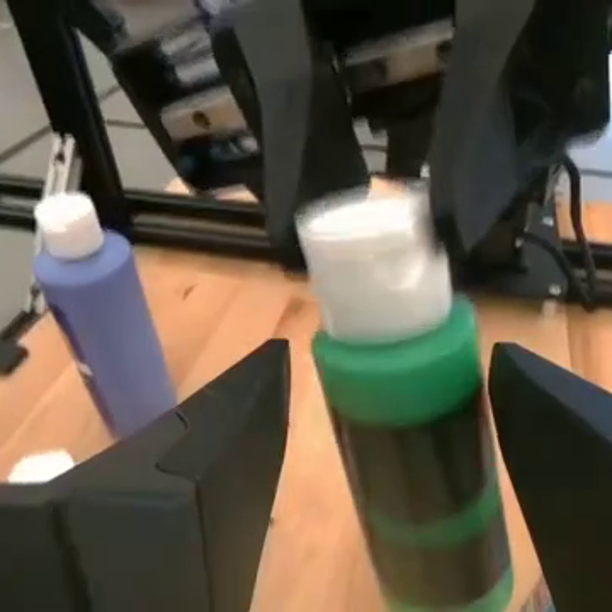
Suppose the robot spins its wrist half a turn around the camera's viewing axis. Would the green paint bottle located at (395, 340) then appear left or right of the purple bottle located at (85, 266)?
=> Left
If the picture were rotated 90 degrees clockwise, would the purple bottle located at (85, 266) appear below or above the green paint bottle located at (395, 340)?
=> Above
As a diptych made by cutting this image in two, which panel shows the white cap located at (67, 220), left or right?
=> Left
